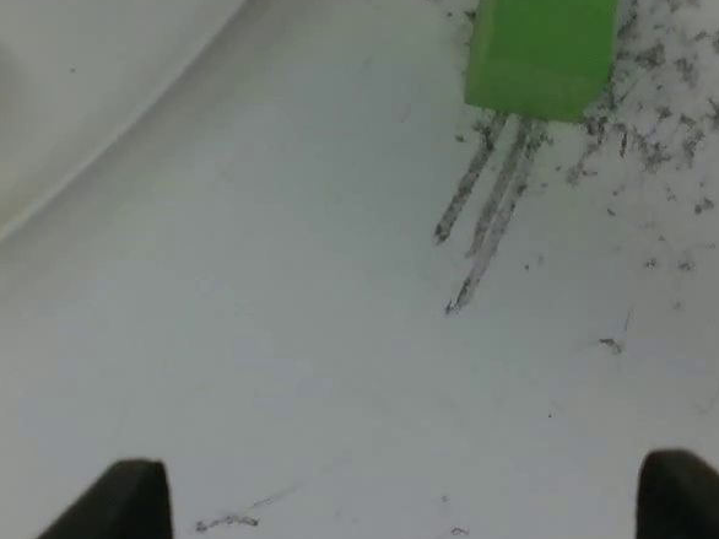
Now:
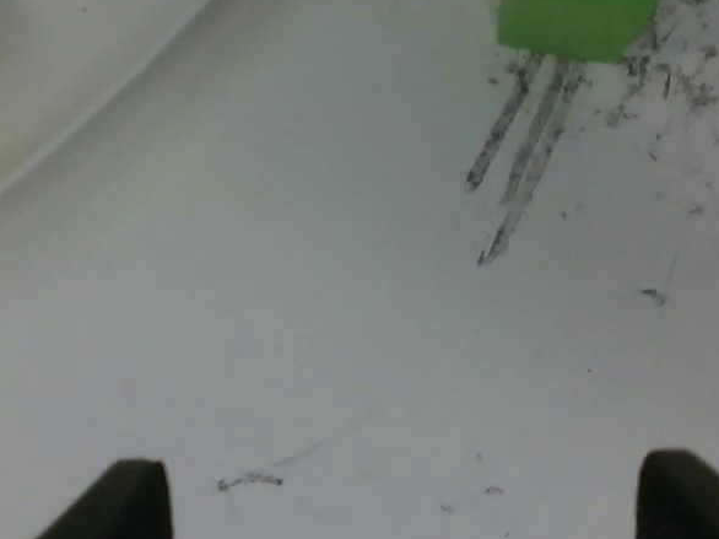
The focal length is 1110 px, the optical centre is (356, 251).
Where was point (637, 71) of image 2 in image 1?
[595, 131]
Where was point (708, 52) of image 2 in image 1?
[662, 112]
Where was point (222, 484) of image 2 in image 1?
[200, 525]
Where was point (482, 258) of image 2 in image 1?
[449, 308]
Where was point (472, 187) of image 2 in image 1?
[440, 240]
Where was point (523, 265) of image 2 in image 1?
[488, 314]
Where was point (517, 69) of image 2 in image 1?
[482, 127]
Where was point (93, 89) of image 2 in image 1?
[81, 146]
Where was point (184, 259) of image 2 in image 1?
[166, 308]
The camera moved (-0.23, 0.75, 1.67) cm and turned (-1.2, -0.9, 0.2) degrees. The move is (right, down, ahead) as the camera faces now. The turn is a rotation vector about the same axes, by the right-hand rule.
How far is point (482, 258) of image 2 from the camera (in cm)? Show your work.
Match in image 1: (449, 308)
Lens distortion: small
With the camera's turn undone = (449, 308) rotated by (1.2, 0.9, -0.2) degrees = (467, 284)
Disparity in y = 284 - 258 = 26 px
Pixels from centre = 284 - 251 = 33 px
Depth = (focal length * move down - pixels from centre * move ahead) / disparity = (1110 * 0.75 - 33 * 1.67) / 26 = (832.5 - 55.11) / 26 = 777.39 / 26 = 29.9 cm
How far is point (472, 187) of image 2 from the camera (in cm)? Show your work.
Match in image 1: (440, 240)
Lens distortion: small
With the camera's turn undone = (440, 240) rotated by (1.2, 0.9, -0.2) degrees = (458, 216)
Disparity in y = 216 - 187 = 29 px
Pixels from centre = 216 - 251 = -35 px
Depth = (focal length * move down - pixels from centre * move ahead) / disparity = (1110 * 0.75 - (-35) * 1.67) / 29 = (832.5 - (-58.45)) / 29 = 890.95 / 29 = 30.7 cm
